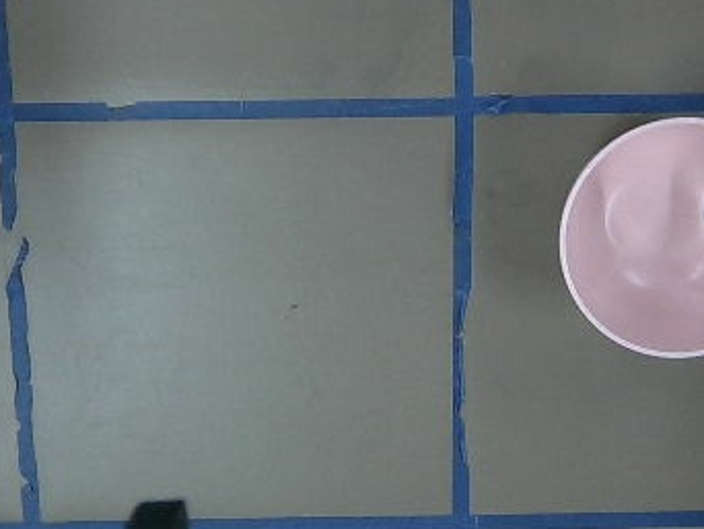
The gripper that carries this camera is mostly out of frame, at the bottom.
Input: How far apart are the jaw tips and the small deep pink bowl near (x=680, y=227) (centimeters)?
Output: 38.6 centimeters.
